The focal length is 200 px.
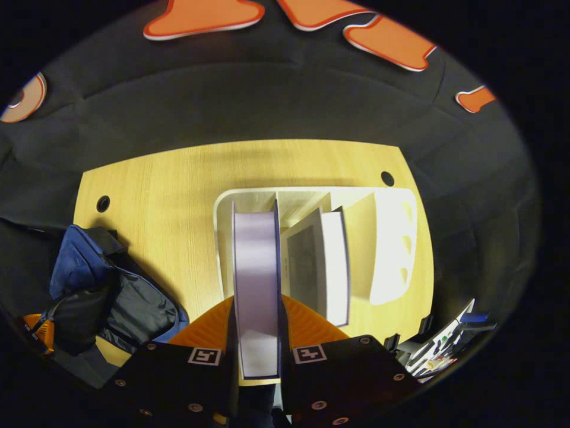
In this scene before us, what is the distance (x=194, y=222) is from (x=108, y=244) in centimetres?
21.7

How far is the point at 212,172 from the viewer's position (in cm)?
44.5

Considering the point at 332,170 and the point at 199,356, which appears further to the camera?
the point at 332,170

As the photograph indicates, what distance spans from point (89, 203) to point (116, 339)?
465 millimetres

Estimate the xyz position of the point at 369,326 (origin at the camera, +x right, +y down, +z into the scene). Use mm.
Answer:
(255, 348, 412)

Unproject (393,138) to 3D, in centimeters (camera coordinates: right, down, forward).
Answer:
(36.1, -27.0, 49.6)

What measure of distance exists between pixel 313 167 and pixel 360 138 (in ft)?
0.658

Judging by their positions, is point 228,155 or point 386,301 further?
point 228,155

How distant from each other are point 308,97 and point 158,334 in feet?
2.196

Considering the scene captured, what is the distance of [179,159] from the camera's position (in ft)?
1.428

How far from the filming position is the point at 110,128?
219mm

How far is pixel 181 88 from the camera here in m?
0.198

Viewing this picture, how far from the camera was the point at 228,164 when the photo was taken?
458 millimetres

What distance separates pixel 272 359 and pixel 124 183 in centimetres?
56.8

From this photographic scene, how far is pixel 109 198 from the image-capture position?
368 millimetres

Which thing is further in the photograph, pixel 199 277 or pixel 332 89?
pixel 199 277

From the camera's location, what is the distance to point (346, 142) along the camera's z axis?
0.544m

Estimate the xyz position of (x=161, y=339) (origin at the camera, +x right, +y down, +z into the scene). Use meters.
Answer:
(-0.258, 0.323, 0.270)

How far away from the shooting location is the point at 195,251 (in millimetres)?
388

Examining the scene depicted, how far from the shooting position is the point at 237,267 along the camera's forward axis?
132 mm

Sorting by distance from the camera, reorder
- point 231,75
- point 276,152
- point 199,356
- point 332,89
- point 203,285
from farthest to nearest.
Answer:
1. point 276,152
2. point 203,285
3. point 332,89
4. point 231,75
5. point 199,356

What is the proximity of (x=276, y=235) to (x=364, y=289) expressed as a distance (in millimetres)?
277

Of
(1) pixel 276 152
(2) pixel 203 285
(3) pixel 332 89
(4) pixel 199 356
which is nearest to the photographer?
(4) pixel 199 356
